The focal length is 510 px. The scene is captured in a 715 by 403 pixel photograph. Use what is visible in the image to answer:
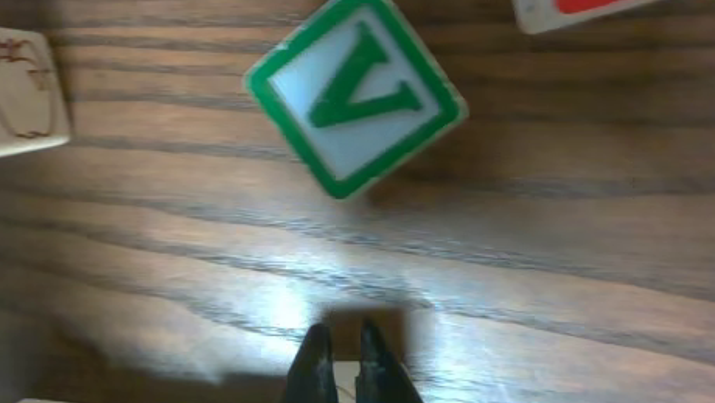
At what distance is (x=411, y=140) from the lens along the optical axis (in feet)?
0.292

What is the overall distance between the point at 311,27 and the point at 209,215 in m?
0.063

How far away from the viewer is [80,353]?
5.72 inches

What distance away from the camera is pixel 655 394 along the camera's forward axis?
12.5 centimetres

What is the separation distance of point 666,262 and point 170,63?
12.6 cm

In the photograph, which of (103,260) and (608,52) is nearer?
(608,52)

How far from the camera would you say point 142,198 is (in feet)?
0.432

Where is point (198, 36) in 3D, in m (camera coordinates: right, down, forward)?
(-0.039, -0.041, 0.120)

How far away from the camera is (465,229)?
122 millimetres

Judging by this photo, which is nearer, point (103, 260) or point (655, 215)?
point (655, 215)

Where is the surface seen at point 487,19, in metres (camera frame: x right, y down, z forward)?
(0.029, -0.040, 0.111)

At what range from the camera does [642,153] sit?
113mm

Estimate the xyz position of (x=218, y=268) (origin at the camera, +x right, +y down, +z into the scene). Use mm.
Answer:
(-37, 18, 133)

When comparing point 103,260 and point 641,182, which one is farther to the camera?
point 103,260

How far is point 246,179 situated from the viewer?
0.127 m

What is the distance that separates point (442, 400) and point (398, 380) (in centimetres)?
6.8

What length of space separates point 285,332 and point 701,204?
103 mm

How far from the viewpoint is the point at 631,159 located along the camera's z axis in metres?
0.114

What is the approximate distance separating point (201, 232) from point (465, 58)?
0.079 m

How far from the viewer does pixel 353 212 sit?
0.409 feet
